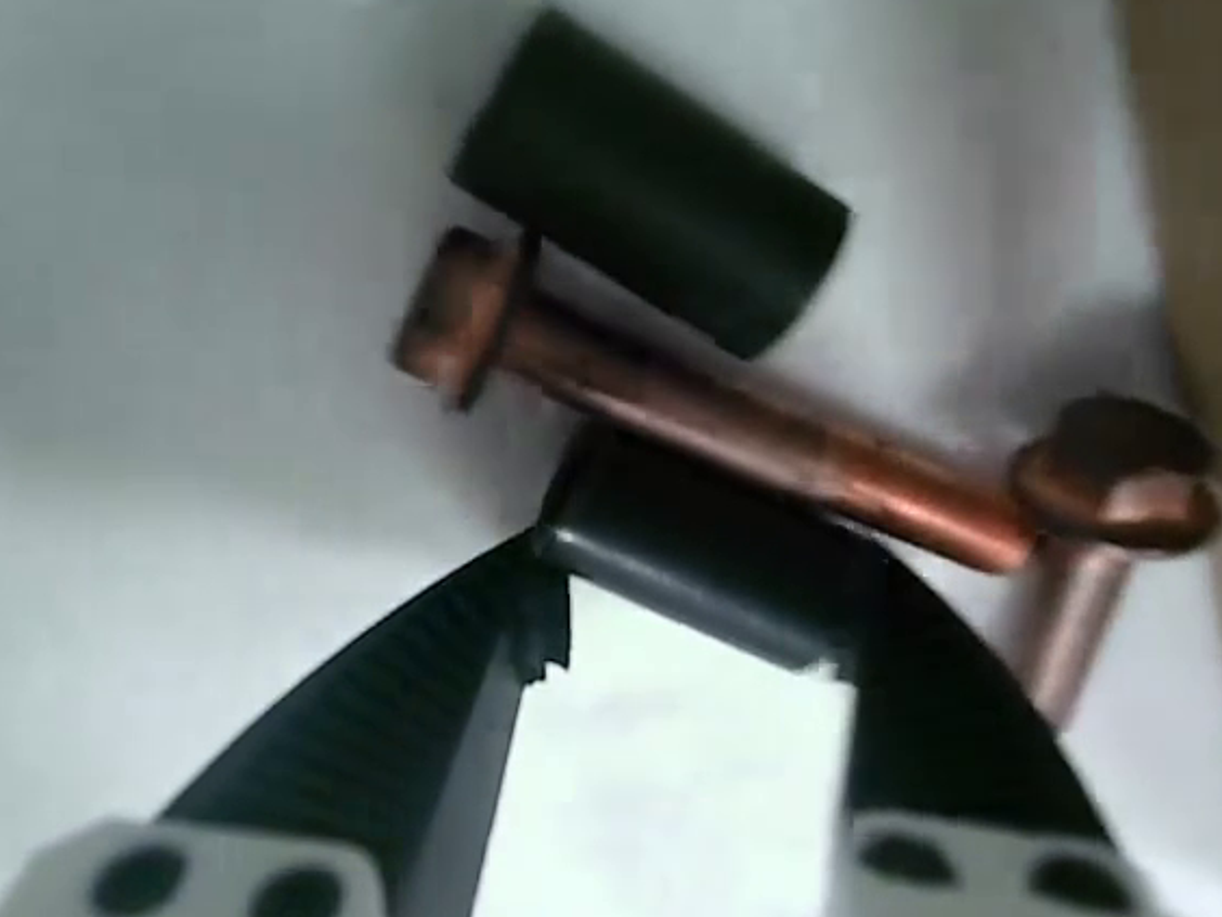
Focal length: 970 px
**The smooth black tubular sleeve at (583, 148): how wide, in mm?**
20 mm

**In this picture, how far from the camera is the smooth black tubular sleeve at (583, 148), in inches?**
3.9 in

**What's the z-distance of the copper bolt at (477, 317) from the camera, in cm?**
10.8 cm

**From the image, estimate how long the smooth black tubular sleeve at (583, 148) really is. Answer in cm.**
3.9 cm

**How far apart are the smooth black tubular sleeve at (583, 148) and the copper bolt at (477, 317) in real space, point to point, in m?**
0.022 m

